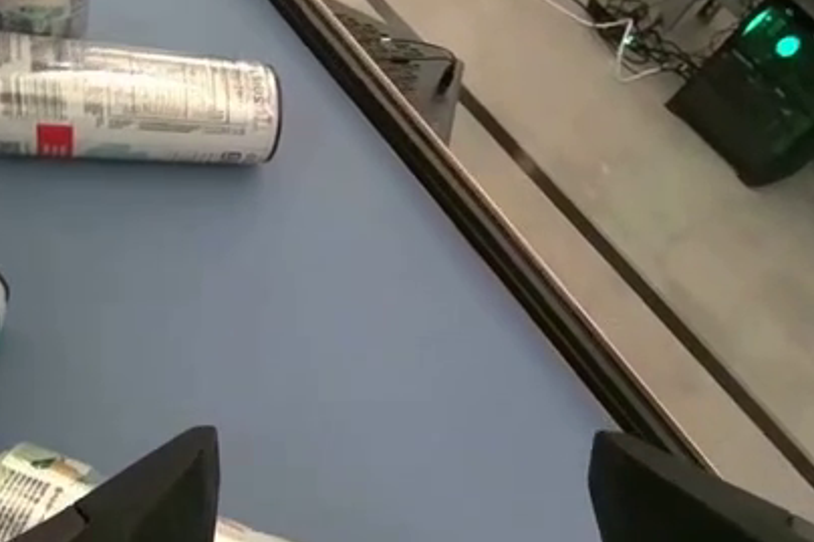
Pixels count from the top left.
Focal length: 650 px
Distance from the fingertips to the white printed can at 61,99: 29.0 centimetres.
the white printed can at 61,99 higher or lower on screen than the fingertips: Higher.
